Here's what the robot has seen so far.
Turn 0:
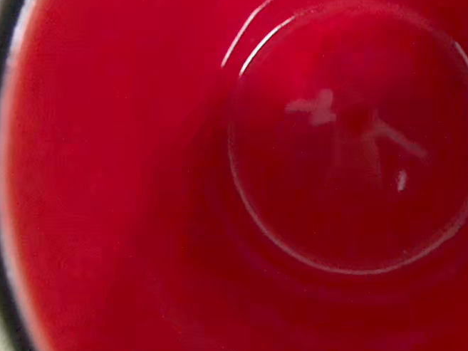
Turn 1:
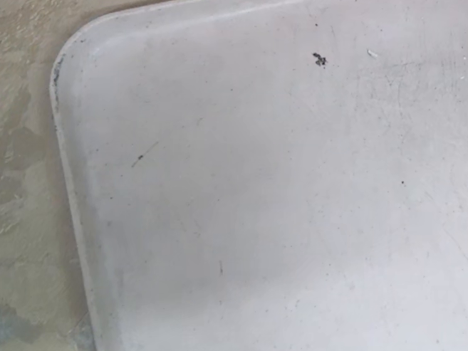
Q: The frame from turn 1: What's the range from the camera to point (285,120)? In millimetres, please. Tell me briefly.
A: The camera is 247 mm from point (285,120).
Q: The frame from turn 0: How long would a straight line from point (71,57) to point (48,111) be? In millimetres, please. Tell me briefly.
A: About 7 mm apart.
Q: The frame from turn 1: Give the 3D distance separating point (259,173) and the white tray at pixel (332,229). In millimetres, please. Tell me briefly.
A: About 44 mm.
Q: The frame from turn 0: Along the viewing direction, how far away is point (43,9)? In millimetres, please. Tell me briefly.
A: Approximately 63 mm.
